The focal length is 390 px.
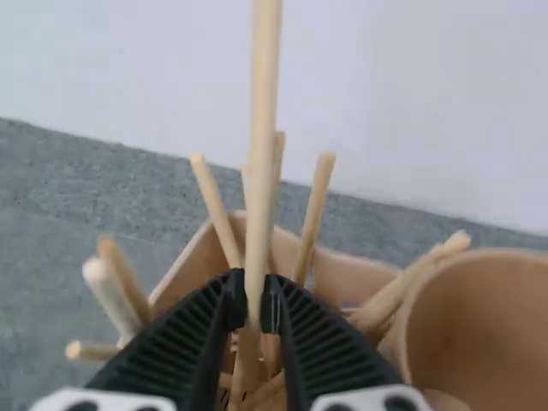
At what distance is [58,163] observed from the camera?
13.79 inches

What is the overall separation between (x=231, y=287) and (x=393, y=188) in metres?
0.301

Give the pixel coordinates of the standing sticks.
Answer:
(213, 206)

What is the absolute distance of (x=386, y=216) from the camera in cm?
36.5

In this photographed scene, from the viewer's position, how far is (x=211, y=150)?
15.35 inches

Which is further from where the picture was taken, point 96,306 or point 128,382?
point 96,306

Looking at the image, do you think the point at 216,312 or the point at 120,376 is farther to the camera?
the point at 216,312

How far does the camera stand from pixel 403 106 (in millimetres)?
322

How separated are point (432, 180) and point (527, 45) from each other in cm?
13.7

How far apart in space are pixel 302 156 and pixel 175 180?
0.122 meters

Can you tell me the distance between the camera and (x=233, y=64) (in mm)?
319

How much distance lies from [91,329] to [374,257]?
0.733 ft

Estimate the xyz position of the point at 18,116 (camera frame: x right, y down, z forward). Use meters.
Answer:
(-0.262, -0.089, 0.382)

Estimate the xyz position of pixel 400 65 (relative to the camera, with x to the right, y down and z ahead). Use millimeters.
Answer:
(90, -108, 298)

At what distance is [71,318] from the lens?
266mm

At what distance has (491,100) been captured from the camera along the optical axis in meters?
0.306

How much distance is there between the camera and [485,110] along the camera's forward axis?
0.313 meters

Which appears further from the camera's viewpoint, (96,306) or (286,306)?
(96,306)
